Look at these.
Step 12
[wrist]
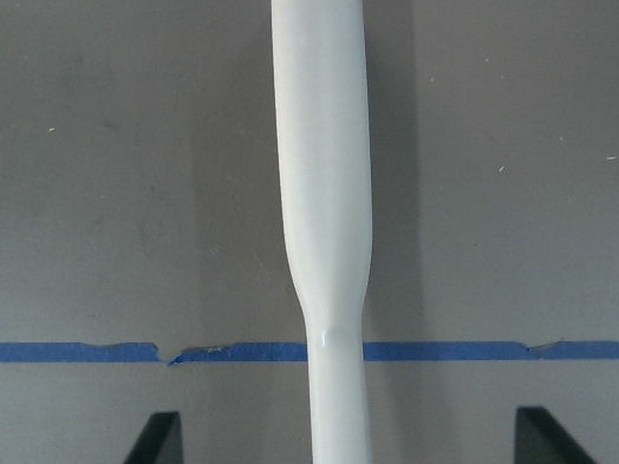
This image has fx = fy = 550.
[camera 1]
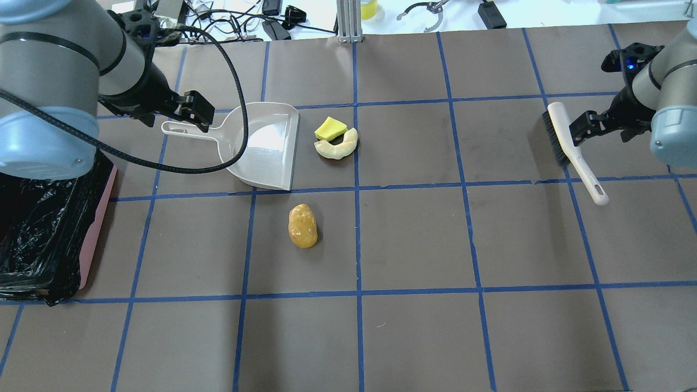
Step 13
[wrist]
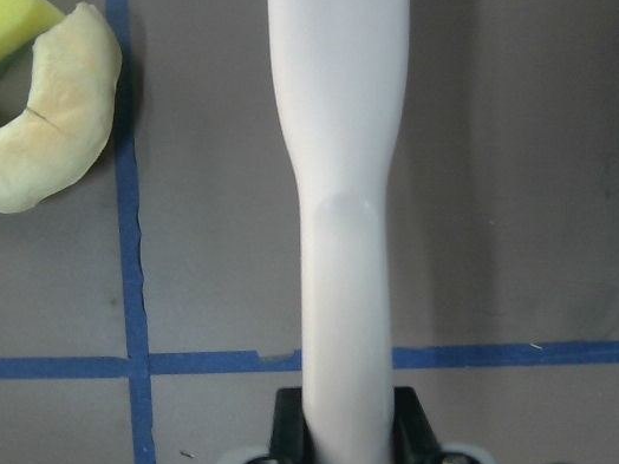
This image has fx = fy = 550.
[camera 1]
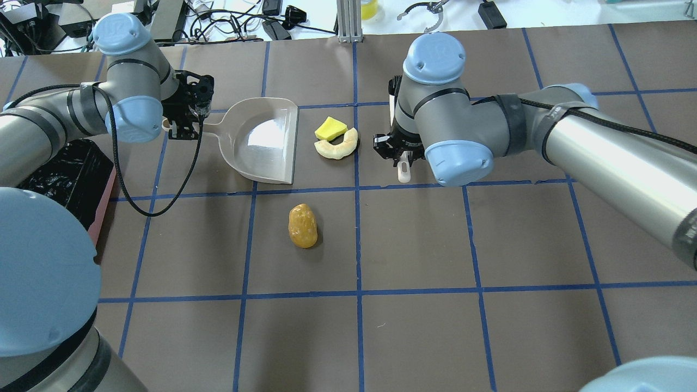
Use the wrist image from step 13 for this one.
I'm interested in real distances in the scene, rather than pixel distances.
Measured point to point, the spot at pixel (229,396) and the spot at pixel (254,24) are 164 millimeters apart.
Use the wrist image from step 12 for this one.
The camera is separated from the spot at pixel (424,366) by 287 millimeters.
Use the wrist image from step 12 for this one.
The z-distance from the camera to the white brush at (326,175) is 228 millimeters.
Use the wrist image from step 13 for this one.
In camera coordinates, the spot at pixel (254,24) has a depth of 233 millimeters.
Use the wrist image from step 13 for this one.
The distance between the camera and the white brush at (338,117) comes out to 144 millimeters.
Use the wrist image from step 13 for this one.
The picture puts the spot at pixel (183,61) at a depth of 236 millimeters.
